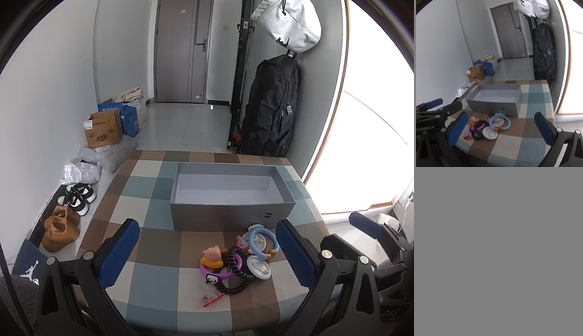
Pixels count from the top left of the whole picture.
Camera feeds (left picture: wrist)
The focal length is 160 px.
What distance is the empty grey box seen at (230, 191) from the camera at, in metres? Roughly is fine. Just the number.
0.31
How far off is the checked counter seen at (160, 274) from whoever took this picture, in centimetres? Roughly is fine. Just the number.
18
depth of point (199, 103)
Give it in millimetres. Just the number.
2400
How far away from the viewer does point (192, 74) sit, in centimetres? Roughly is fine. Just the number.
208
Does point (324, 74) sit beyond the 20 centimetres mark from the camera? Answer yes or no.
yes
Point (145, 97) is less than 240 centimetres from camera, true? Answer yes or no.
yes
